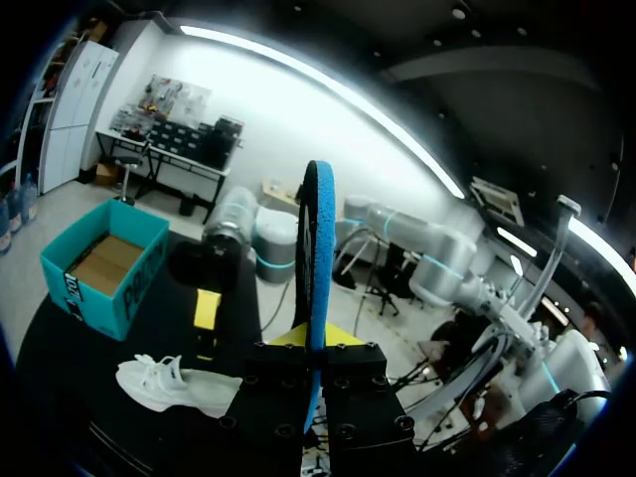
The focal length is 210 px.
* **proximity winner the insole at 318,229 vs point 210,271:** the insole at 318,229
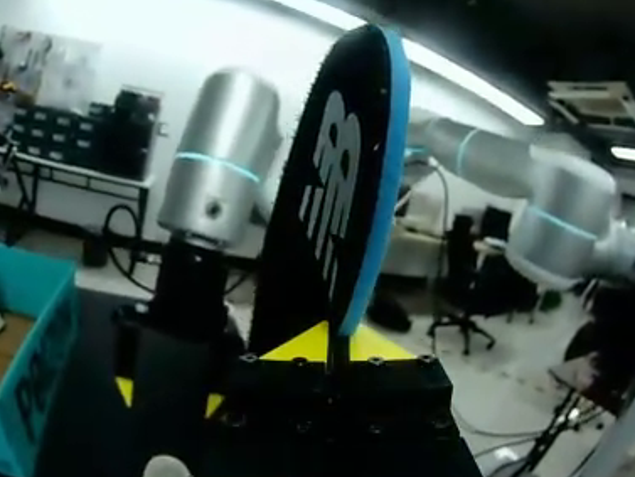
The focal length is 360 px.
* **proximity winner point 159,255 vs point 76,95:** point 76,95
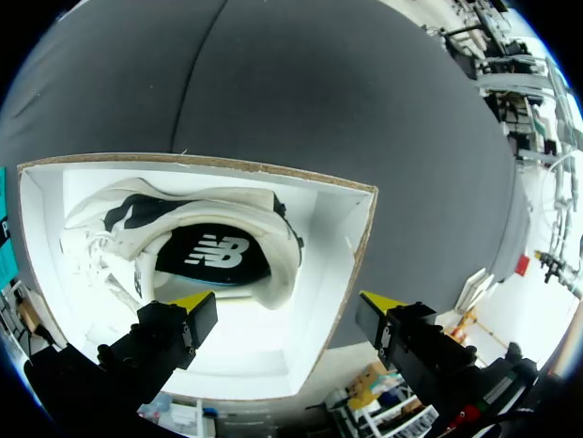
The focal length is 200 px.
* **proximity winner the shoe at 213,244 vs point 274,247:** point 274,247
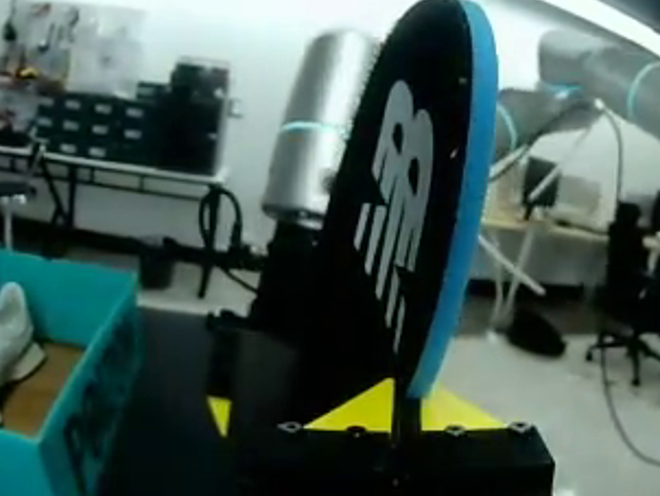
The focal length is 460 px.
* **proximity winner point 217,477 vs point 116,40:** point 217,477
